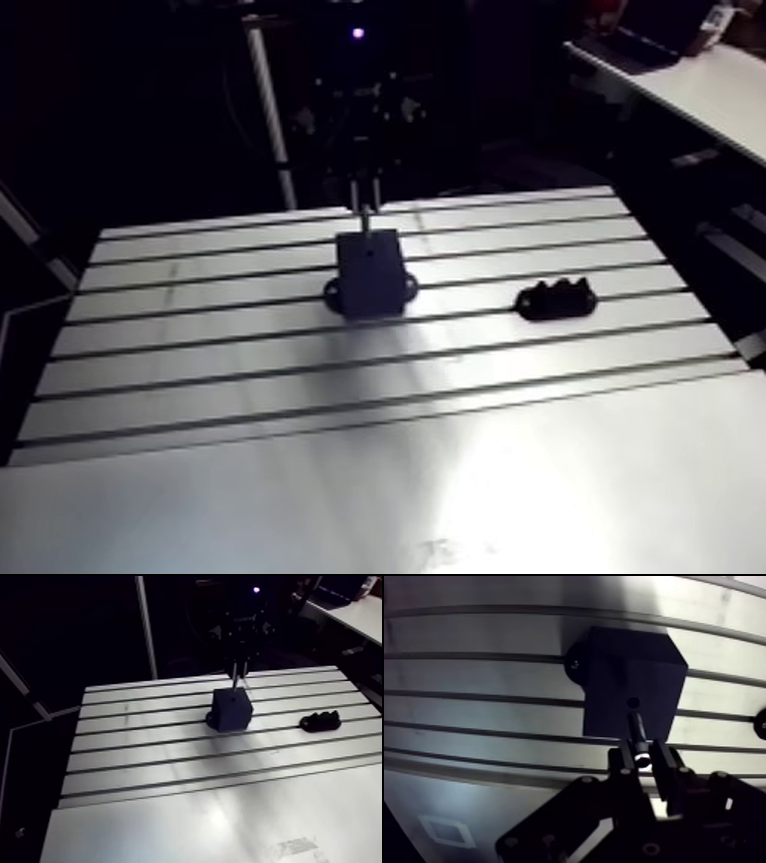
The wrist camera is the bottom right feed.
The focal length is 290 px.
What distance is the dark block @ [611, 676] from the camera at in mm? It's about 213 millimetres away.
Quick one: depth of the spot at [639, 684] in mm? The depth is 216 millimetres.
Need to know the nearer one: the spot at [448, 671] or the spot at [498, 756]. The spot at [448, 671], by the look of it.
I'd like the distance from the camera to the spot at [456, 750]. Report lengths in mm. Estimated at 363 millimetres.
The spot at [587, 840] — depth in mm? Looks like 447 millimetres.
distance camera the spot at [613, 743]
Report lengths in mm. Estimated at 341 millimetres.
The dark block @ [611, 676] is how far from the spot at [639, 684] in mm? About 22 millimetres apart.
